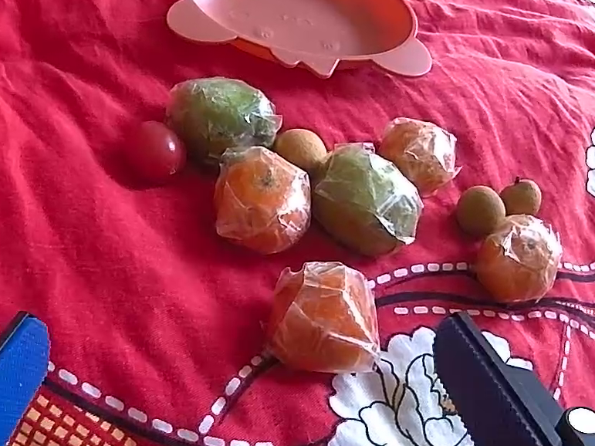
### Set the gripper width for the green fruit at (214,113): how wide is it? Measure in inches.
1.8 in.

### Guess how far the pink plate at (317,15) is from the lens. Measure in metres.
0.319 m.

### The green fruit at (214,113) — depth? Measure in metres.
0.206 m.

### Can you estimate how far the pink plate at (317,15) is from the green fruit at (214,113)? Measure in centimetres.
15.9 cm.

